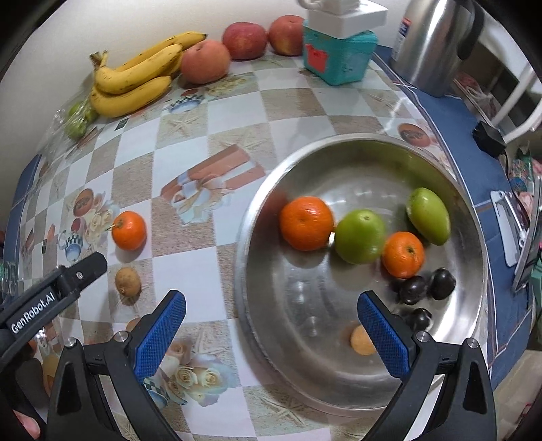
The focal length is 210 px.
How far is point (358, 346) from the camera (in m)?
0.125
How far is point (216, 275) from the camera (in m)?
0.162
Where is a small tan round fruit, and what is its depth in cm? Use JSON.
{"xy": [127, 279], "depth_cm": 14.4}
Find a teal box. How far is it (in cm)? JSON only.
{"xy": [339, 61], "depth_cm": 17.3}
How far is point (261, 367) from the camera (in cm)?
13.9
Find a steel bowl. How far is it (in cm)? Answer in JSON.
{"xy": [296, 300], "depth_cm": 15.2}
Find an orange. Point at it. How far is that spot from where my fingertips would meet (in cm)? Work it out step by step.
Where the fingertips would meet: at (271, 290), depth ≈ 12.9 cm
Orange: at (305, 221), depth ≈ 13.5 cm
Forward = object depth − fingertip depth = 13.5 − 12.9 = 0.6 cm
Right of the fingertips ≈ 2.2 cm
Down from the fingertips ≈ -4.4 cm
Straight-line distance = √(forward² + right² + down²) = √(0.6² + 2.2² + (-4.4)²) = 5.0 cm
